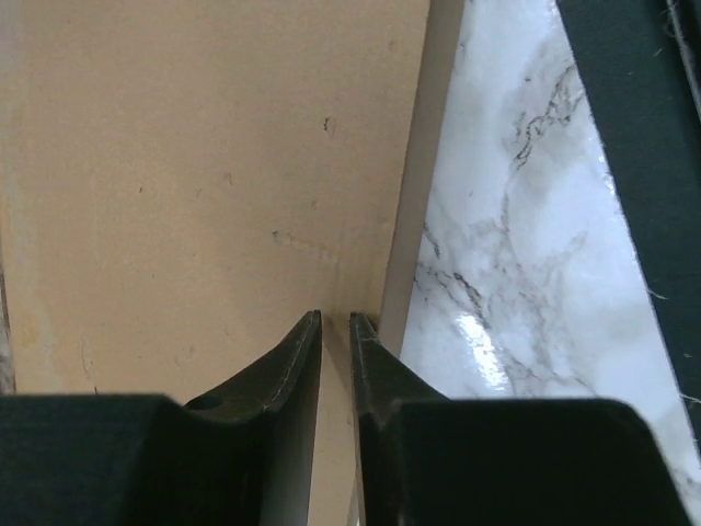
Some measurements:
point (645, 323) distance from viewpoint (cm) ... 17.8
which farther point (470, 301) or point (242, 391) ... point (470, 301)
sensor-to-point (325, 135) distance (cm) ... 15.5
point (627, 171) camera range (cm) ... 16.8
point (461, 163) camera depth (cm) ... 18.7
